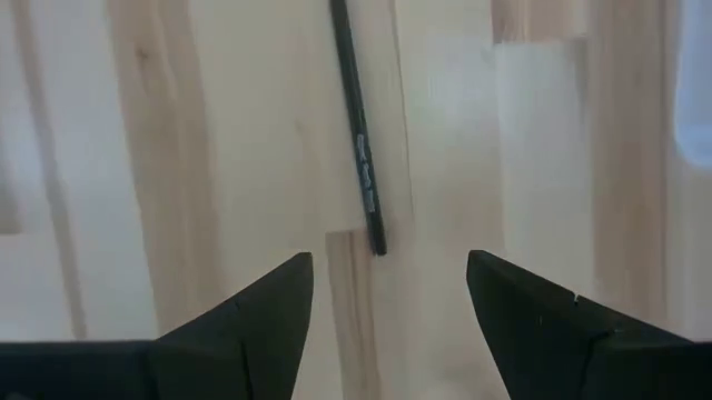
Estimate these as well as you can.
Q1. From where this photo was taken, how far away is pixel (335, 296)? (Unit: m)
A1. Roughly 0.178 m

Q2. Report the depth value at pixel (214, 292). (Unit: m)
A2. Roughly 0.178 m

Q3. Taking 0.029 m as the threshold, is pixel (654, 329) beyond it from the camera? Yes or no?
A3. Yes

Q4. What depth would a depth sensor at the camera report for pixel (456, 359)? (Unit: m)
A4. Roughly 0.182 m

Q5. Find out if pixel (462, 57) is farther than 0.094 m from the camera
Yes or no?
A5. Yes

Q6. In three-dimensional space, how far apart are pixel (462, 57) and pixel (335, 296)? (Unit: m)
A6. Roughly 0.127 m

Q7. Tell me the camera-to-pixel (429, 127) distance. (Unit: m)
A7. Roughly 0.167 m

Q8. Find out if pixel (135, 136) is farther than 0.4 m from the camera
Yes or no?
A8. No

